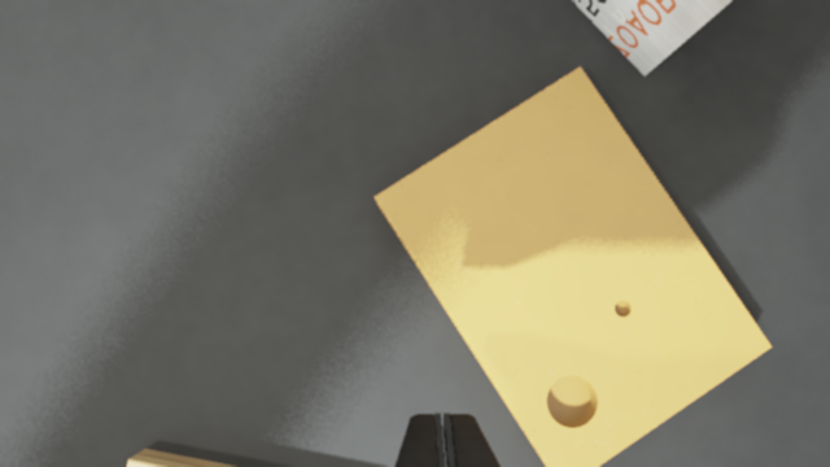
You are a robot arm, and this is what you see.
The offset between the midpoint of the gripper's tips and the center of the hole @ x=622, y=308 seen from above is 7.3 cm.
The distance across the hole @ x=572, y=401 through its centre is 1.8 cm.
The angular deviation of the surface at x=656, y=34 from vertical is 0 deg.
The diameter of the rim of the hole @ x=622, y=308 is 0.6 cm.
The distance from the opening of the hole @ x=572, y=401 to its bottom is 0.8 cm.
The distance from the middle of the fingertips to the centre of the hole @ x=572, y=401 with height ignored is 4.9 cm.
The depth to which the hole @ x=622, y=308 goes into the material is 0.4 cm.
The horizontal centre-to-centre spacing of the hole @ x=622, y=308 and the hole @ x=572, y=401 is 3.7 cm.
